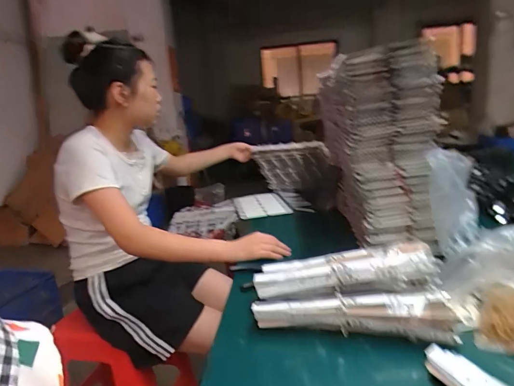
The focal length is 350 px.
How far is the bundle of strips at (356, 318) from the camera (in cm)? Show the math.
Opposite edges: (252, 303), (459, 322)
True size ~ 31.5 cm
Size in pixels = sqrt((459 - 252)**2 + (322 - 303)**2) = 208 px
Depth = focal length * true size / size in pixels = 350 * 31.5 / 208 = 53.0 cm
